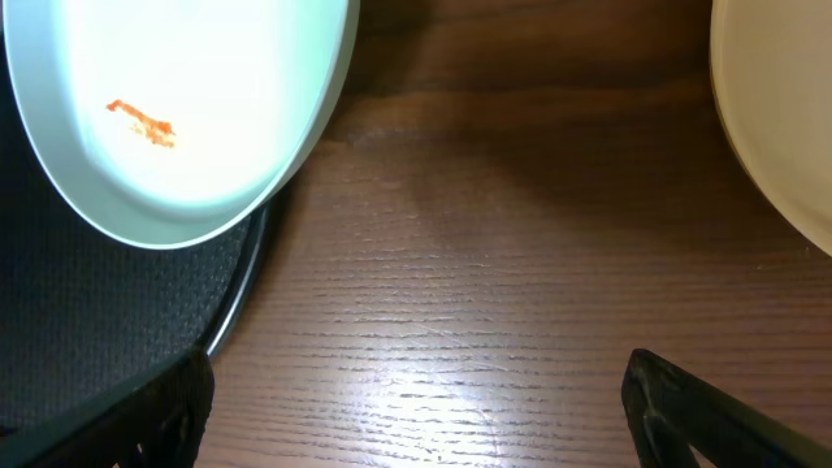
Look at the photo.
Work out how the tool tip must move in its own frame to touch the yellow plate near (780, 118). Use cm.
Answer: 12.9 cm to the right; 4.6 cm up; 7.9 cm forward
